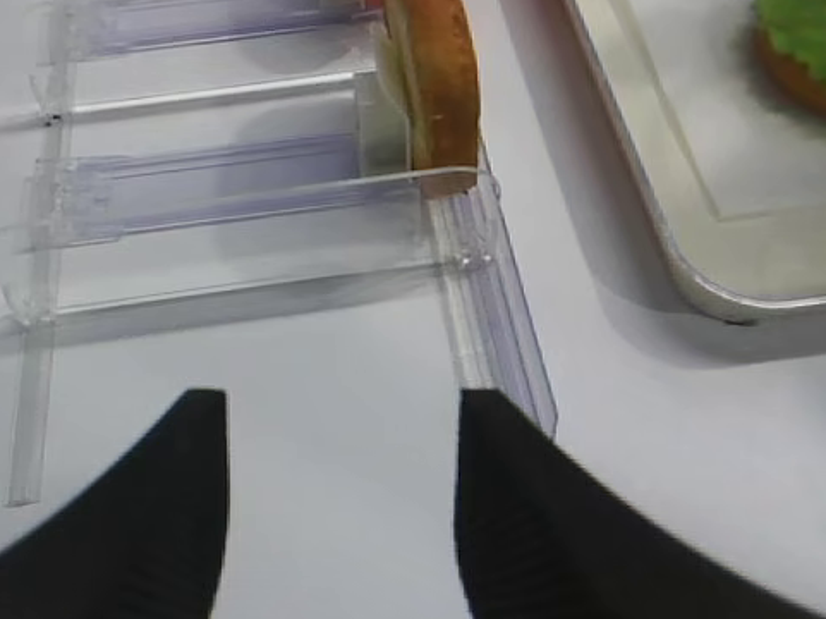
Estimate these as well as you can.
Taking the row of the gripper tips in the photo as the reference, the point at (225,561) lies below it.
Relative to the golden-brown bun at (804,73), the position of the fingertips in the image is lower.
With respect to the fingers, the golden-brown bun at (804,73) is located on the right.
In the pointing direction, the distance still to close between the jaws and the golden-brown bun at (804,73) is 21.1 cm.
